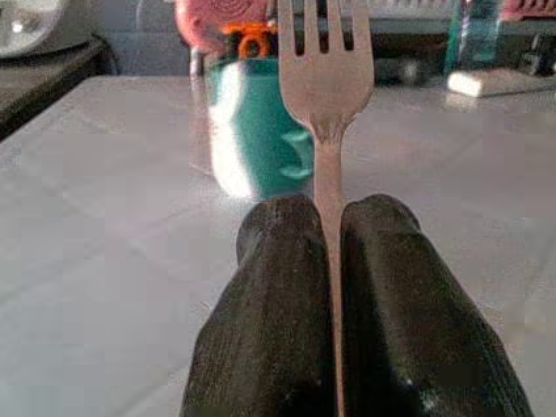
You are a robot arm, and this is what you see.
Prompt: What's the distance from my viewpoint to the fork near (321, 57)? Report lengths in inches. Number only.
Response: 5.0

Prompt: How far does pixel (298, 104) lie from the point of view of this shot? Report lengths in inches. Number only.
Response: 4.9

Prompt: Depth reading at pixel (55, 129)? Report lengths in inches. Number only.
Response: 21.9

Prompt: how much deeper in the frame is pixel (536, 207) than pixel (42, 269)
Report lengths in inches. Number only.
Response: 3.6

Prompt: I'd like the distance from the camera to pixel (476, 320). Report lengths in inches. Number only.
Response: 2.6

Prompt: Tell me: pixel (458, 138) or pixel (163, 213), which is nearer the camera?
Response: pixel (163, 213)

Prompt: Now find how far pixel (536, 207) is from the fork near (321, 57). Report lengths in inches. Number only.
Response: 12.9

